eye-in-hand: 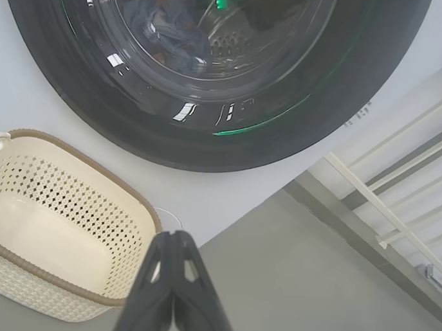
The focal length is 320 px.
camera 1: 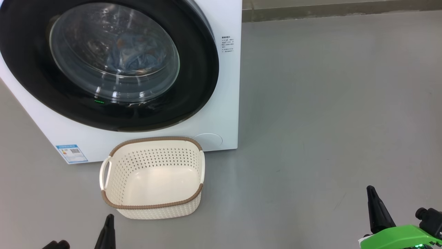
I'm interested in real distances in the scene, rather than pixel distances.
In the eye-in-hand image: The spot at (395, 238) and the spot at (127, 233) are 1.666 m apart.
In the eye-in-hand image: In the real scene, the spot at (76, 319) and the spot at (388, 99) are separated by 0.531 m, point to point.
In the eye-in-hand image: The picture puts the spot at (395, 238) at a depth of 1.767 m.
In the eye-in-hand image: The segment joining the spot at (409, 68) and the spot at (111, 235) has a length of 0.524 m.
